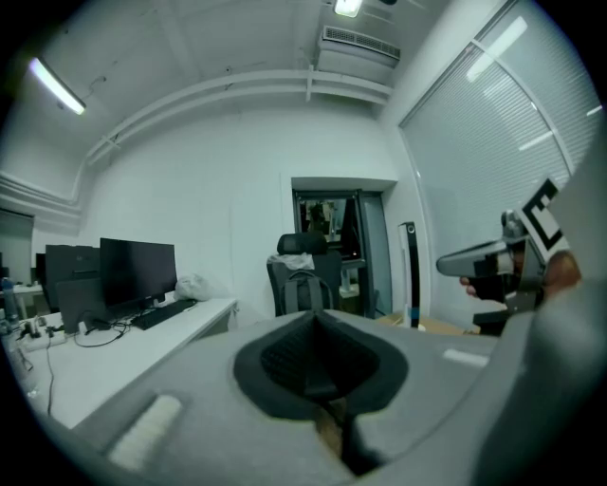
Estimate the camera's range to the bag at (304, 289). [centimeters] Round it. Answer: About 76cm.
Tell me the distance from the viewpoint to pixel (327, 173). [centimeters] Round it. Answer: Pixel (327, 173) sits about 129cm away.
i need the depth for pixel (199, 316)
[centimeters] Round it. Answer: 67cm.
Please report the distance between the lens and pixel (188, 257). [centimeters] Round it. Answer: Estimated at 111cm.
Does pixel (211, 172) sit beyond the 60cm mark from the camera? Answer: Yes
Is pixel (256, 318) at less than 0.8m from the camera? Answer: No
